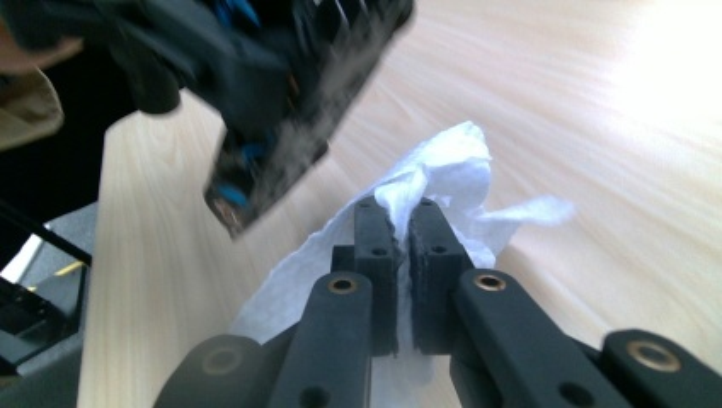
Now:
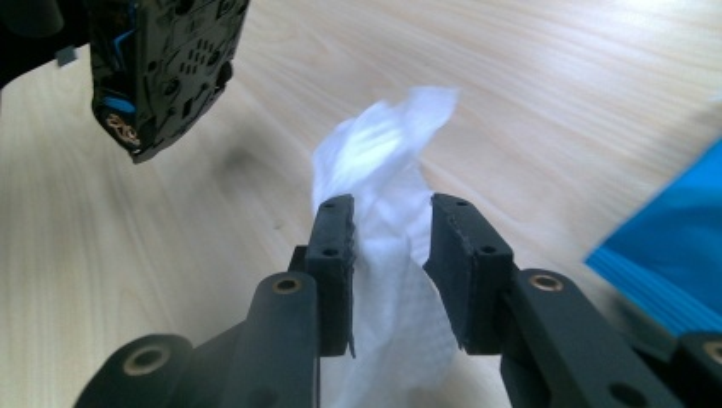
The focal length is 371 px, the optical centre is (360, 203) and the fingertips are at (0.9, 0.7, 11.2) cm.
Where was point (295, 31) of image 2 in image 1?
[377, 94]
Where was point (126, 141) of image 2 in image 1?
[228, 222]
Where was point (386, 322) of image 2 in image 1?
out of view
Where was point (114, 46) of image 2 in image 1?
[241, 152]
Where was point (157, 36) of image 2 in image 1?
[283, 147]
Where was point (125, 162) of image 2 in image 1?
[218, 229]
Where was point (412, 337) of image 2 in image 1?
out of view
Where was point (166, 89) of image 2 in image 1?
[273, 179]
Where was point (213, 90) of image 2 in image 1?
[307, 167]
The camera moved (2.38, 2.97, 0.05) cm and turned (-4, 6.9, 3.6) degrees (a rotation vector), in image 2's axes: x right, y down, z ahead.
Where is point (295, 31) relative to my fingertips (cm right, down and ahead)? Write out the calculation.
Match in image 1: (377, 94)
Lens distortion: small
Corrected for the turn = (377, 94) rotated by (4, -6.9, -3.6) degrees = (324, 65)
Disparity in y = 65 - 31 = 34 px
Pixels from centre = 65 - 203 = -138 px
Depth = (focal length * move down - pixels from centre * move ahead) / disparity = (371 * 2.97 - (-138) * 0.05) / 34 = (1101.87 - (-6.9)) / 34 = 1108.77 / 34 = 32.6 cm
Right of the camera = (x - centre x) * depth / focal length = (295 - 360) * 32.6 / 371 = -5.7 cm
Down from the camera = (y - centre y) * depth / focal length = (31 - 203) * 32.6 / 371 = -15.1 cm
From the fingertips = (right, down, depth) - fingertips = (-5.7, -15.1, 32.6) - (0.9, 0.7, 11.2) = (-6.6, -15.8, 21.4) cm
Between the fingers? no
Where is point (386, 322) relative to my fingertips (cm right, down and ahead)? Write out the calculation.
Match in image 1: out of view, so can't triangulate
Depth by eye ≈ 10.5 cm
Right of the camera = (x - centre x) * depth / focal length = (386 - 360) * 10.5 / 371 = 0.7 cm
Down from the camera = (y - centre y) * depth / focal length = (322 - 203) * 10.5 / 371 = 3.4 cm
From the fingertips = (right, down, depth) - fingertips = (0.7, 3.4, 10.5) - (0.9, 0.7, 11.2) = (-0.2, 2.7, -0.7) cm
Between the fingers? no
